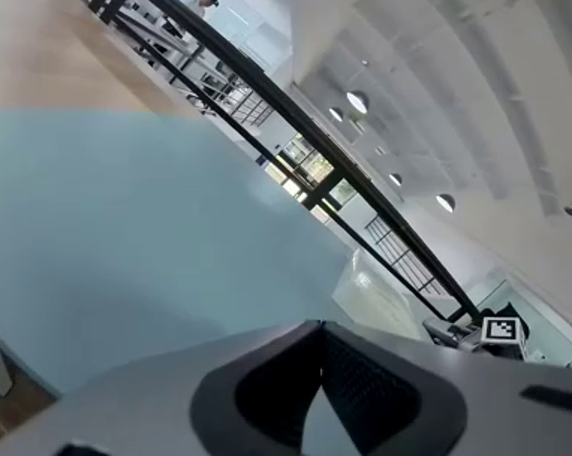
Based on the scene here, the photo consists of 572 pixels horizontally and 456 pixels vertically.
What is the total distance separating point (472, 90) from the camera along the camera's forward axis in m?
2.701

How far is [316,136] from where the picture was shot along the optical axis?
0.923 meters

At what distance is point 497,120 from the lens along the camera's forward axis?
268.5 centimetres

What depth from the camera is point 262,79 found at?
850 mm

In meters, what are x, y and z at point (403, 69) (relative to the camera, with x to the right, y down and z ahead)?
(2.240, -3.179, 3.494)

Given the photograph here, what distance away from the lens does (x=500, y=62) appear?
75.19 inches

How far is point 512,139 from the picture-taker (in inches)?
105.35

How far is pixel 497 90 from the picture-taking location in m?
2.293

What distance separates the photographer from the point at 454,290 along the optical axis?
4.110 ft

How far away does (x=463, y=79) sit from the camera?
268.8cm
